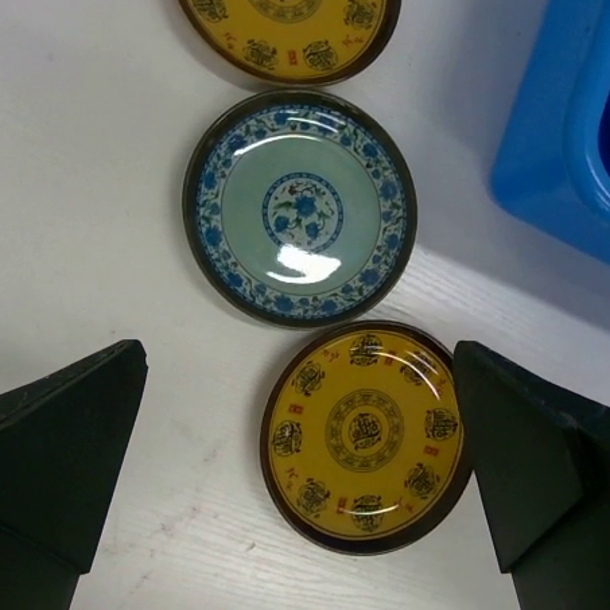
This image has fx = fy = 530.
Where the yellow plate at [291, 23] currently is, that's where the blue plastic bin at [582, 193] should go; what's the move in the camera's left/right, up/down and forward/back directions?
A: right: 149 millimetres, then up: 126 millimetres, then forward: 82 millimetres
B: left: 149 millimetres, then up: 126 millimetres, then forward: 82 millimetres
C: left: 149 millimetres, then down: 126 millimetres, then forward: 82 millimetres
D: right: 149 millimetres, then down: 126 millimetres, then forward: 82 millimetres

B

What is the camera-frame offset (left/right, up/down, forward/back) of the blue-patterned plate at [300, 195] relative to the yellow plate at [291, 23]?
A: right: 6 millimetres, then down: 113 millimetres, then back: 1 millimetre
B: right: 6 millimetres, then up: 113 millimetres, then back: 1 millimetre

A

